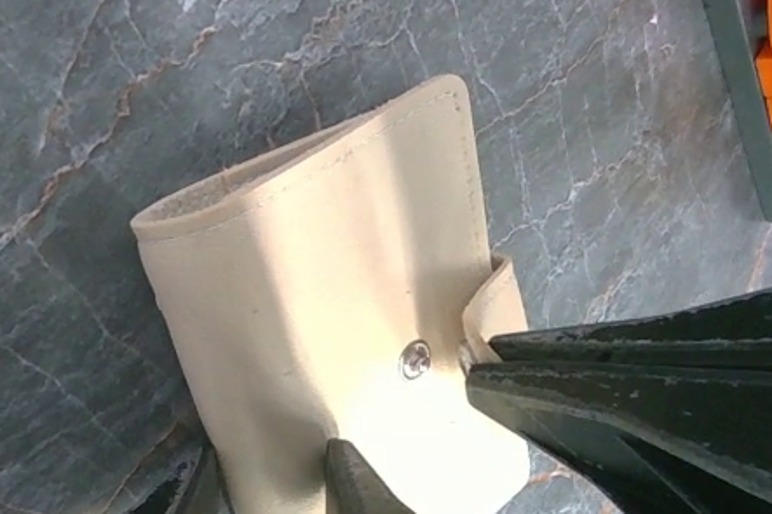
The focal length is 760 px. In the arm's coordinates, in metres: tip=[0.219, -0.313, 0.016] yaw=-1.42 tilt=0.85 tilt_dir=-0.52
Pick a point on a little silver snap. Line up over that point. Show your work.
Little silver snap: pixel (415, 359)
Going straight down, the gripper lands at: (266, 457)
Error right in the image ≈ 0.031 m
Error up in the image ≈ 0.017 m
Image right, in the arm's axes = (cos(yaw), sin(yaw)) = (cos(-1.42), sin(-1.42)) = (0.150, -0.989)
Image up, in the arm's axes = (-sin(yaw), cos(yaw)) = (0.989, 0.150)
Move = error right * image right + error up * image up = 0.031 * (0.150, -0.989) + 0.017 * (0.989, 0.150) = (0.021, -0.028) m
Target = tip + move = (0.219, -0.313) + (0.021, -0.028) = (0.240, -0.341) m
Length of the move = sqrt(0.021^2 + (-0.028)^2) = 0.035 m
Lined up before the move (within 0.02 m)? 0.035 >= 0.02, so no
